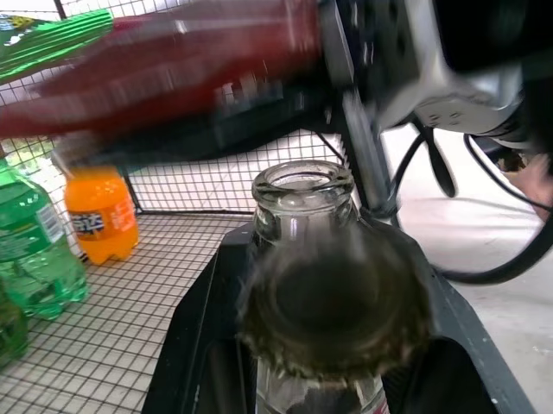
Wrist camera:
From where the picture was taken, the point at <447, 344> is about 2.4 inches away.
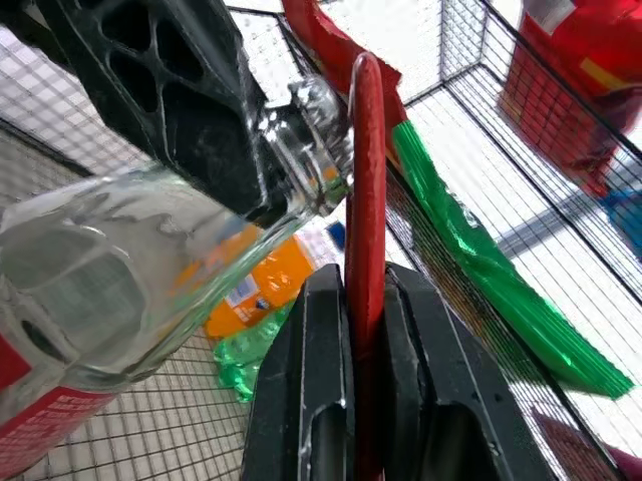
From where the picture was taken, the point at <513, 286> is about 6.4 inches away.
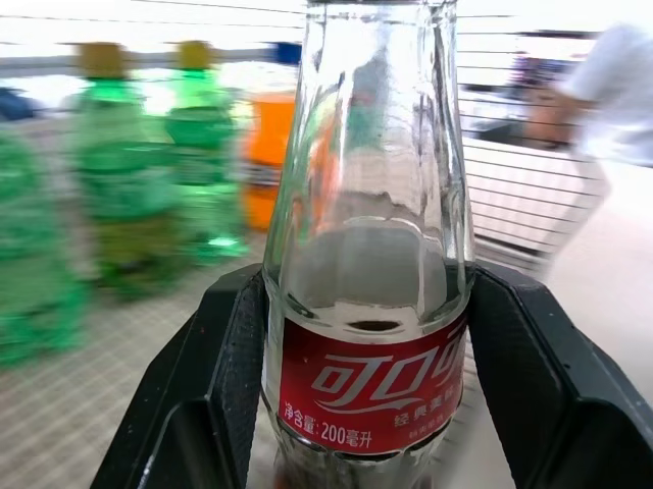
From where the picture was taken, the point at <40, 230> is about 7.6 inches away.
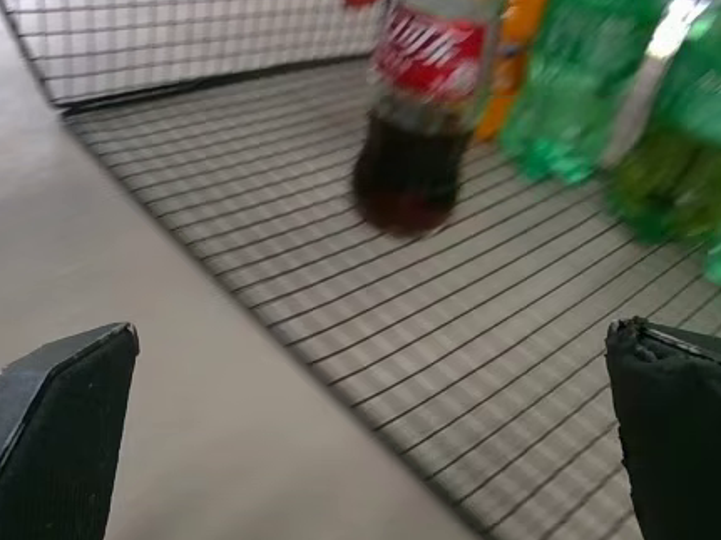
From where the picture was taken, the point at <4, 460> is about 2.4 inches away.
